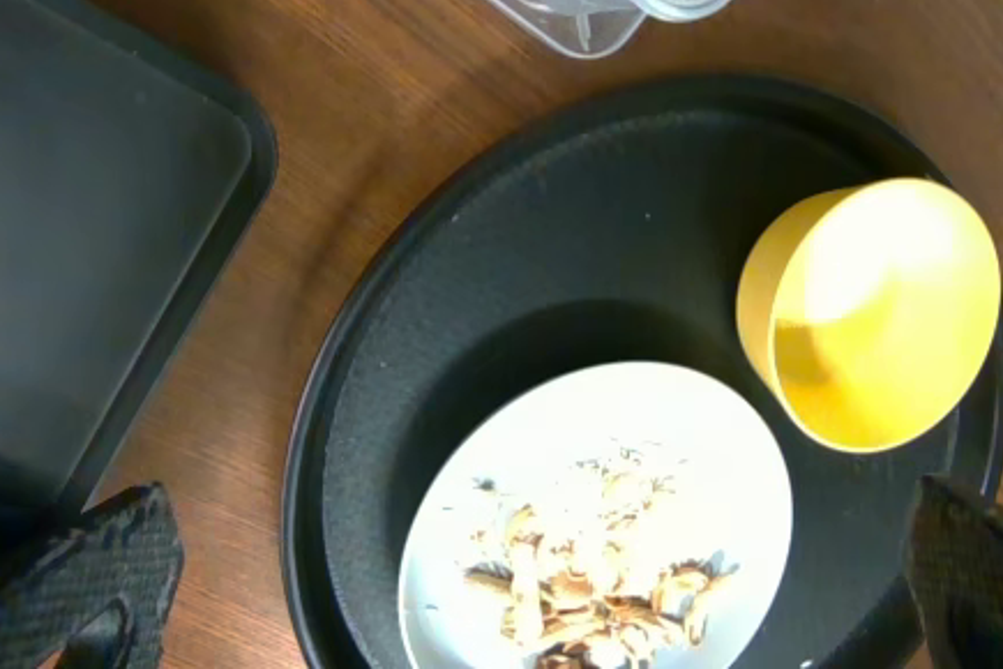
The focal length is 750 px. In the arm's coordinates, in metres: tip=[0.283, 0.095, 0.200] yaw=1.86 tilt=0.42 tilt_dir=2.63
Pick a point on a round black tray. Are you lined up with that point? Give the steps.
Round black tray: pixel (559, 268)
Going straight down, the gripper lands at: (382, 257)
Gap right in the picture ≈ 0.074 m
Gap up in the picture ≈ -0.008 m
Picture right, in the arm's axes = (cos(yaw), sin(yaw)) = (cos(1.86), sin(1.86)) = (-0.285, 0.958)
Picture up, in the arm's axes = (-sin(yaw), cos(yaw)) = (-0.958, -0.285)
Move = gap right × picture right + gap up × picture up = 0.074 × (-0.285, 0.958) + (-0.008) × (-0.958, -0.285) = (-0.013, 0.073) m
Target = tip + move = (0.283, 0.095) + (-0.013, 0.073) = (0.270, 0.168) m
Distance to move = √((-0.013)² + 0.073²) = 0.074 m
Lined up (within 0.02 m)? 0.074 ≥ 0.02, so no
